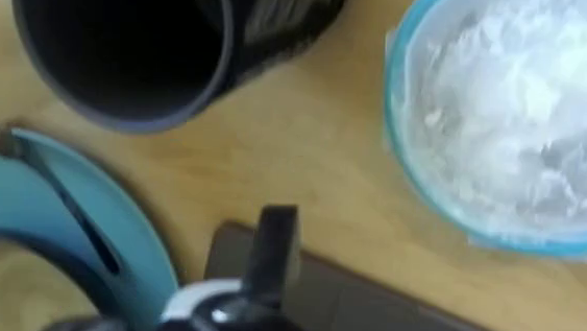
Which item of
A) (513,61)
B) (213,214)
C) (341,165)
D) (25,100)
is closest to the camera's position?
(513,61)

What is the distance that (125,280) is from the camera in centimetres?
58.4

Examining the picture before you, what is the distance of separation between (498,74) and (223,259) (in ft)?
0.817

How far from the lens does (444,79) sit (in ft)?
1.318

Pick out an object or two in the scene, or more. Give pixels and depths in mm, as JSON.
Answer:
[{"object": "black mug", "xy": [124, 7], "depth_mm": 386}, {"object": "round blue-rimmed container", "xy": [553, 95], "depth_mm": 386}]

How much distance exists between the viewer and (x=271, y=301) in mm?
126

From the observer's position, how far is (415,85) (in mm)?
407

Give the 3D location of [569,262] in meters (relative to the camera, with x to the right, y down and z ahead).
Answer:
(0.173, 0.061, 0.466)

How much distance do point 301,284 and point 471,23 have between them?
0.754 feet

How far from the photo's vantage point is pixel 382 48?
0.462 m

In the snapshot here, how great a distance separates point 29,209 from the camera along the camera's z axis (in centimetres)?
59.5

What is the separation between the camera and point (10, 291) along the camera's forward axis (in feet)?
2.032

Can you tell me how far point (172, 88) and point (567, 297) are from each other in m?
0.279

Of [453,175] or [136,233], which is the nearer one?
[453,175]

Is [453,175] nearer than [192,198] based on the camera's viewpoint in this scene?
Yes

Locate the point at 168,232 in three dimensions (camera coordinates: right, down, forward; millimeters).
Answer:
(-90, 48, 569)

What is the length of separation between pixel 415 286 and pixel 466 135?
0.475 feet

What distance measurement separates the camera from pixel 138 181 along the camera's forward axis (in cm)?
56.3
